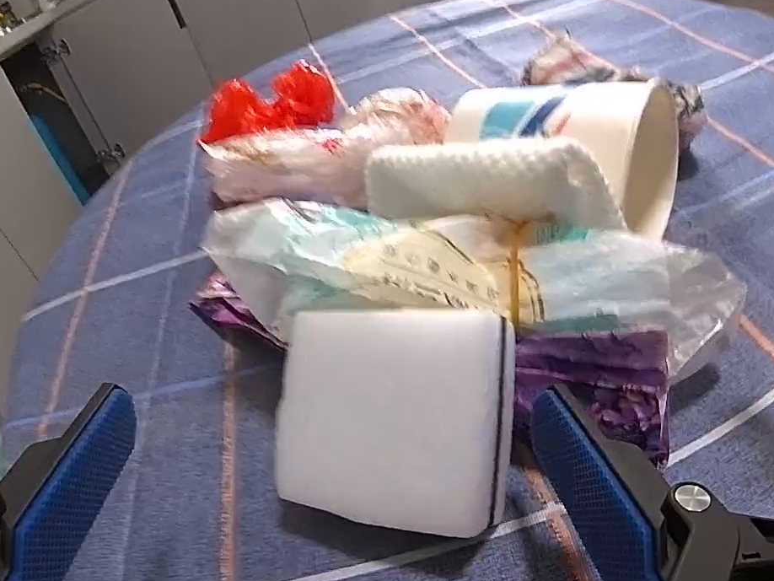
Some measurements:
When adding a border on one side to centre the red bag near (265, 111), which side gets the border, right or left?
Left.
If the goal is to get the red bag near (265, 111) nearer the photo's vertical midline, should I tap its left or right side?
Left.
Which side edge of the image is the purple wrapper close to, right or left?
Right.
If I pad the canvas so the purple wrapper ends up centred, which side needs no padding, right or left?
Left.
